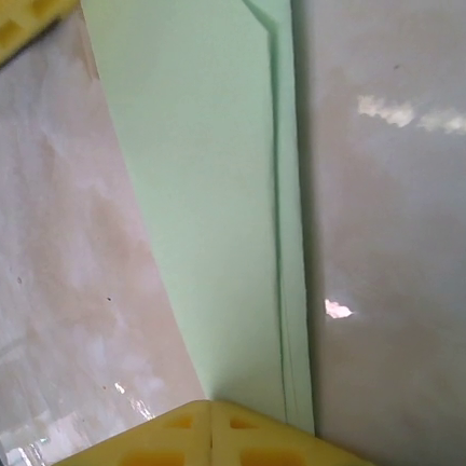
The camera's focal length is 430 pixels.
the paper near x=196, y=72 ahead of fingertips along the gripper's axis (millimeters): 13
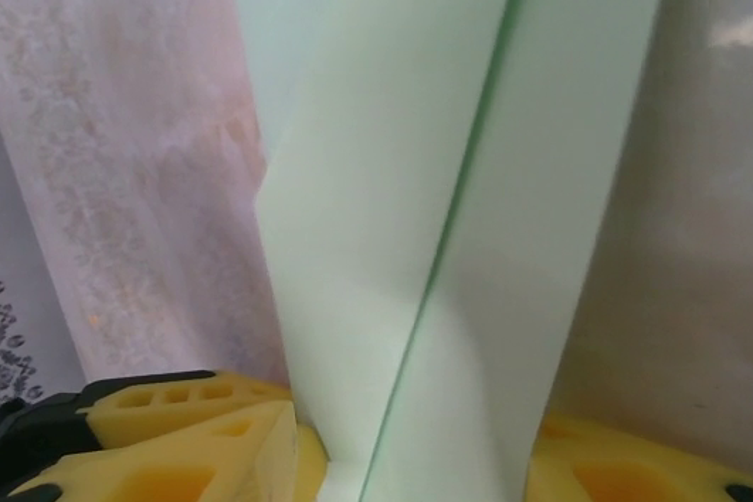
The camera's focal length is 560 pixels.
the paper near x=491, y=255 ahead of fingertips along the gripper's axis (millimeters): 9
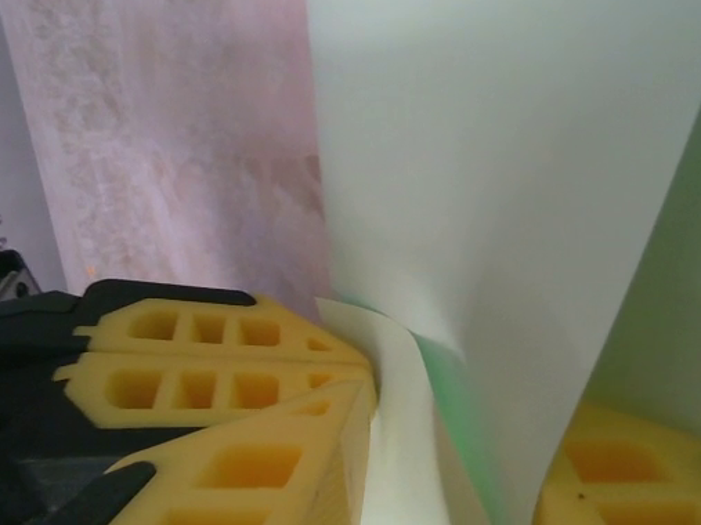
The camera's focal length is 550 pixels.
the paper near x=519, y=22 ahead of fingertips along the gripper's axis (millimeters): 20
